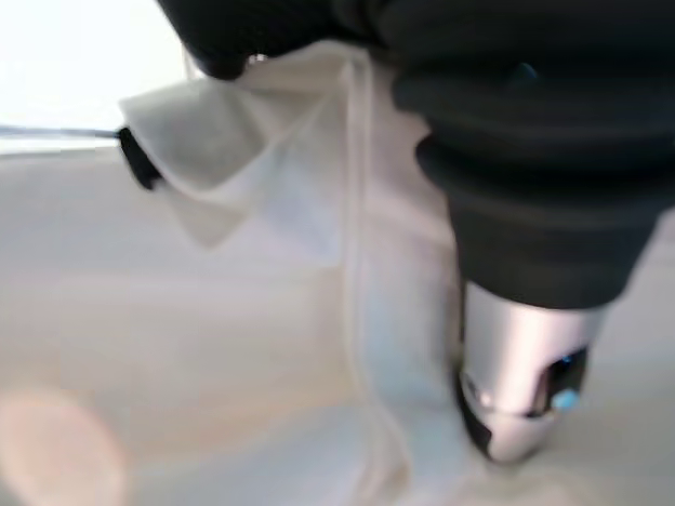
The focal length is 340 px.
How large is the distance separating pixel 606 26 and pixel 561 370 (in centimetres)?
7.9

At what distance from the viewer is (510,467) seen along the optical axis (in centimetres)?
12.1

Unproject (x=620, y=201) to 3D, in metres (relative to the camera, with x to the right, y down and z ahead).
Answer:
(0.053, -0.010, 0.063)

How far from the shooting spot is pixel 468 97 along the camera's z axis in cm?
6.4

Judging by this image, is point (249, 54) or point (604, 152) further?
point (249, 54)

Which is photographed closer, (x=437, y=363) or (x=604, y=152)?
(x=604, y=152)

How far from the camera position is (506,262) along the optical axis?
0.08 m

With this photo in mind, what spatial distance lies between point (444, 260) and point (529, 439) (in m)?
0.06

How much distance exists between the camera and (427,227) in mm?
107

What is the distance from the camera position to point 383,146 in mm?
100

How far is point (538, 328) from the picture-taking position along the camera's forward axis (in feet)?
0.27

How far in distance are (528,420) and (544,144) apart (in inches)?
3.22

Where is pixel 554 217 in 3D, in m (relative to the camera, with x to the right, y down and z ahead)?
(0.042, -0.007, 0.065)

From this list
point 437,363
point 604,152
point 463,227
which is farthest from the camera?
point 437,363

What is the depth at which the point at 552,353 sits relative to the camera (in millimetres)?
86

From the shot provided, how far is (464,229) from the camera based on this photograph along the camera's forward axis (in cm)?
8.4

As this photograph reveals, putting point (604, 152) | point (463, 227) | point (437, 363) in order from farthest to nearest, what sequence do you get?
point (437, 363), point (463, 227), point (604, 152)

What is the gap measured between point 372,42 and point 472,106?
0.199ft

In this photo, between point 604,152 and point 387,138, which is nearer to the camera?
point 604,152

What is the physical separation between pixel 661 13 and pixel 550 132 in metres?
0.05

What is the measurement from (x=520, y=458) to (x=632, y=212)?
0.10 m

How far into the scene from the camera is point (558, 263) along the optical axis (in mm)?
73

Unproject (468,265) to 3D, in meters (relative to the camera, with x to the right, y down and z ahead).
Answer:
(0.035, 0.003, 0.089)
